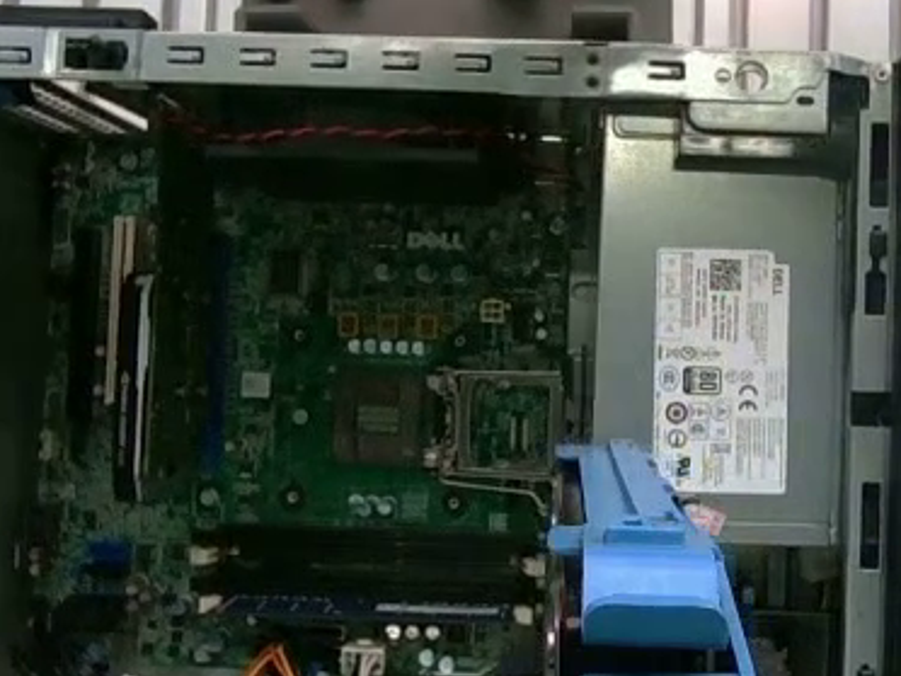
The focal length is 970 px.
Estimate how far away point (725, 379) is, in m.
0.306
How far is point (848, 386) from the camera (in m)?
0.301
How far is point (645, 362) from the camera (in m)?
0.306
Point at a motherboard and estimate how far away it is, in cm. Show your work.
Position in the image: (308, 413)
Opposite edges: (48, 391), (567, 433)
Apparent span = √((567 - 48)² + (433 - 391)²) = 521 px
Real span ≈ 24.3 cm
Depth = focal length × real span / apparent span = 970 × 24.3 / 521 = 45.2 cm
